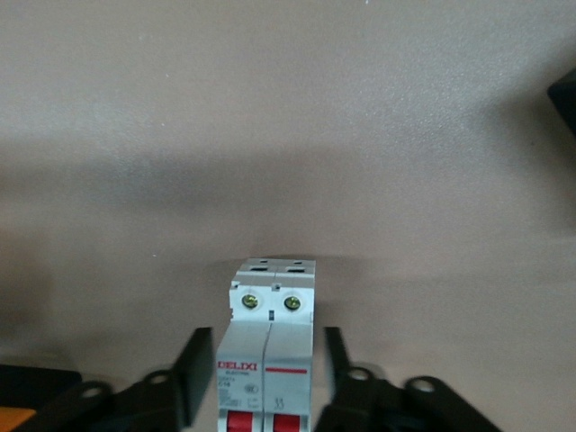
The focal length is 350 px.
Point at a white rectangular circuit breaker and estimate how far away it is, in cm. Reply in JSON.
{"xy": [270, 346], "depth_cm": 13.2}
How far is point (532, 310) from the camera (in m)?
0.18
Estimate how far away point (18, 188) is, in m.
0.19
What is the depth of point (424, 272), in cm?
17.9
